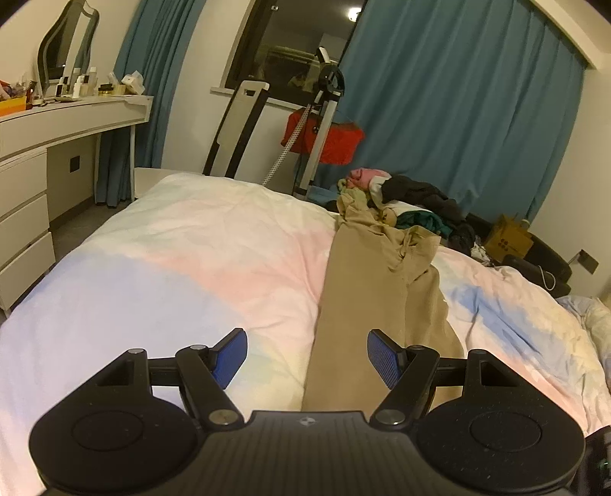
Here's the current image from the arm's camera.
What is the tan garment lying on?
the bed
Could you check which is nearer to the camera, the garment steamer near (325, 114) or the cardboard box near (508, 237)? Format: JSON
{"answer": "garment steamer"}
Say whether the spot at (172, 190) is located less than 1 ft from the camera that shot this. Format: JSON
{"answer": false}
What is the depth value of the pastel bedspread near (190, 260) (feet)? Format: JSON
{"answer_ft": 1.2}
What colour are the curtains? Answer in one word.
Blue
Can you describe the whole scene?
This is a bedroom with a large bed covered in a soft multicoloured bedspread, with a garment laid out on it and a pile of clothes behind. A dressing table with a mirror stands on the left, and curtains hang by a window at the back. The gripper's two fingers are visible at the bottom of the view.
